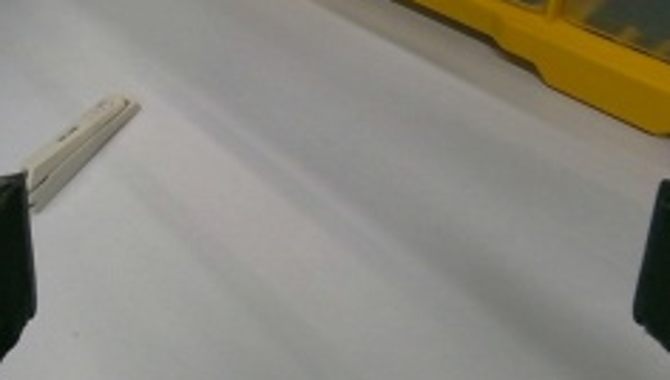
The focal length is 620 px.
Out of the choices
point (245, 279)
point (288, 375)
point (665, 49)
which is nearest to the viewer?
point (288, 375)

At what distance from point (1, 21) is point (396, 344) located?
0.299 meters

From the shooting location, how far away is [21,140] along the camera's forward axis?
0.915ft

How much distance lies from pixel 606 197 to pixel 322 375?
0.127 meters

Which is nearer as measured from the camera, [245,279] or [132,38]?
[245,279]

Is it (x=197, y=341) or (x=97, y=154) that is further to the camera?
(x=97, y=154)

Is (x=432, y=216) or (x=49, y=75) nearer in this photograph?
(x=432, y=216)

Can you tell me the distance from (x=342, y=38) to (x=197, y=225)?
0.430 ft

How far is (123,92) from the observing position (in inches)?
11.71

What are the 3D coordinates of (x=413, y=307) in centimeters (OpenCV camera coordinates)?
(2.6, 4.0, 21.7)

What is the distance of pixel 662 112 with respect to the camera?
0.831 feet

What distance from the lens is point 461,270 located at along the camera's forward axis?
0.225m

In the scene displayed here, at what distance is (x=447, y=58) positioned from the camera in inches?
11.84

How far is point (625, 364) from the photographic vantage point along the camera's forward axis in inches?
7.95

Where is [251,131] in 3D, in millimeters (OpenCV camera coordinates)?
(-38, -26, 275)

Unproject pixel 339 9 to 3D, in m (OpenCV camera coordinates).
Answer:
(0.002, -0.098, 0.331)

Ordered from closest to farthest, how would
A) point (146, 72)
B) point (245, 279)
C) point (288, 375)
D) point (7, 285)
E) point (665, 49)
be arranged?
point (7, 285) < point (288, 375) < point (245, 279) < point (665, 49) < point (146, 72)

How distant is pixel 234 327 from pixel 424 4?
19.1 centimetres

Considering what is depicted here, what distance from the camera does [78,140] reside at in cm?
26.0

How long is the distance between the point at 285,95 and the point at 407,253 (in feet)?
0.338

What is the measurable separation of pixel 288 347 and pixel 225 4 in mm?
212

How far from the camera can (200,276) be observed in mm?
228

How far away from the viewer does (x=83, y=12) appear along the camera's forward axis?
346mm
